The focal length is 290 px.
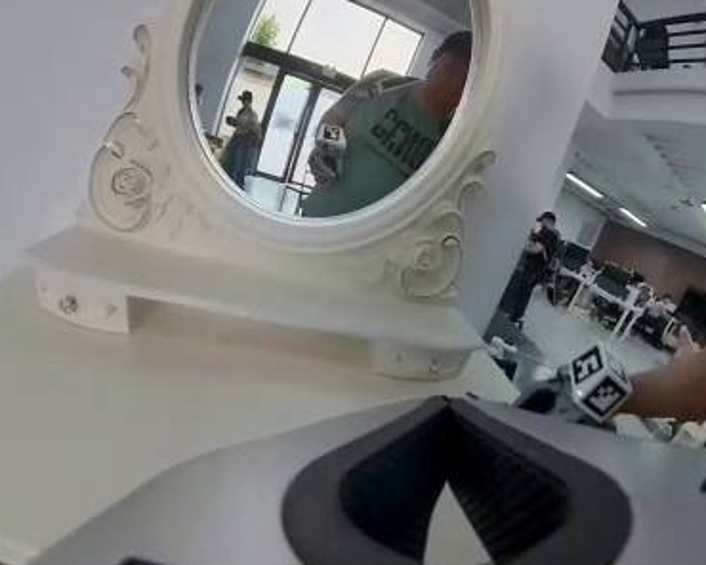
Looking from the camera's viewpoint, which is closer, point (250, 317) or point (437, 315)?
point (250, 317)

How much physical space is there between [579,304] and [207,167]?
5.719m

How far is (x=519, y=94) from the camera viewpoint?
0.402 meters

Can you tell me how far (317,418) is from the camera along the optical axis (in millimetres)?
383

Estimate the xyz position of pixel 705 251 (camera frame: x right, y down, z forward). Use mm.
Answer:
(5961, -411, 2570)

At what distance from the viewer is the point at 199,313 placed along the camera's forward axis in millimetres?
509

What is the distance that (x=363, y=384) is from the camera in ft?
1.517

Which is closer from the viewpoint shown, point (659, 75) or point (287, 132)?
point (287, 132)

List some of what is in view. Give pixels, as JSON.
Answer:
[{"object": "mirror", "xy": [342, 56]}]

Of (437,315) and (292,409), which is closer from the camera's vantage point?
(292,409)

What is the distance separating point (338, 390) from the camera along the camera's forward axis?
17.32 inches

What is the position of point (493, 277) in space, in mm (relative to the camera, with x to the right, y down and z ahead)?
(312, -7, 595)

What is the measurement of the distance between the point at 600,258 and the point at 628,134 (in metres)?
2.857

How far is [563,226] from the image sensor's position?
3602mm

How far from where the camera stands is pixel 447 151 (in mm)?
440

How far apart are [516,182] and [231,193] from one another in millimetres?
519

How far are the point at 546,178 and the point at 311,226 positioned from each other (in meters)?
0.506

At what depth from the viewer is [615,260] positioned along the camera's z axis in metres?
3.741
